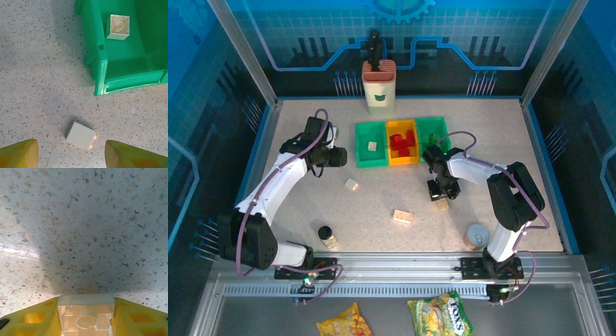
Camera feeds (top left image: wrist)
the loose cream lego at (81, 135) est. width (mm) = 41
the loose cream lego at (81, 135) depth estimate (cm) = 23
